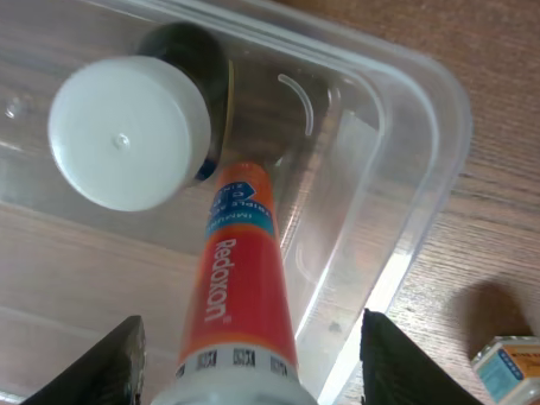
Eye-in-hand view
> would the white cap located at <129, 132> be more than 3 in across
no
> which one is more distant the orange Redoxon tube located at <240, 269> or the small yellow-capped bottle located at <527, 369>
the small yellow-capped bottle
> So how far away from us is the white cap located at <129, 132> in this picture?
7.2 cm
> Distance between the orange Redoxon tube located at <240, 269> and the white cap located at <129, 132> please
4.6 cm
